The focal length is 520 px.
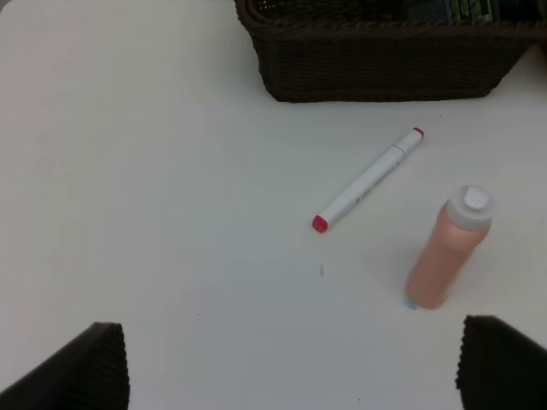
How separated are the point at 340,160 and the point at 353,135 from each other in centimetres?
3.8

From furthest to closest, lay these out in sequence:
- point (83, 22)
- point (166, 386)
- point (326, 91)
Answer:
1. point (83, 22)
2. point (326, 91)
3. point (166, 386)

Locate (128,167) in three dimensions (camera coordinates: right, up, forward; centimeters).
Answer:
(-13.7, 3.5, 49.7)

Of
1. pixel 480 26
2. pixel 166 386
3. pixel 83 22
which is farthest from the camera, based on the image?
pixel 83 22

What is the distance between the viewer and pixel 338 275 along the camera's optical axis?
436mm

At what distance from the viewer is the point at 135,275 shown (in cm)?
43.0

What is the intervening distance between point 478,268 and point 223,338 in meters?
0.222

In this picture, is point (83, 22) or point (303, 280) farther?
point (83, 22)

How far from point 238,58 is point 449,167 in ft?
0.861

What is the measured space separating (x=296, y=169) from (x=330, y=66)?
0.102m

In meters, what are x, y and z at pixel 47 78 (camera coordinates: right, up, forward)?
(-0.241, 0.135, 0.567)

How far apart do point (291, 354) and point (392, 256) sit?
0.407 ft

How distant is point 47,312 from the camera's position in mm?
408

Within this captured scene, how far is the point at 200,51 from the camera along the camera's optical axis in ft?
1.978

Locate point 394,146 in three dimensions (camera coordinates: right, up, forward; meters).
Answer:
(0.118, 0.057, 0.511)

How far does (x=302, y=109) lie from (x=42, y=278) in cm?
29.7

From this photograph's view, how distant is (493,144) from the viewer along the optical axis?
0.531m

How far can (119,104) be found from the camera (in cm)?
54.6

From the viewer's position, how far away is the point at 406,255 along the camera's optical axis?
45.0 centimetres

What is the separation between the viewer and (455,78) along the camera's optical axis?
52.1 cm

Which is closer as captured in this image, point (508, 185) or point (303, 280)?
point (303, 280)

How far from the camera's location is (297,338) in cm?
40.2

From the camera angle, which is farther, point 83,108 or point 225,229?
point 83,108
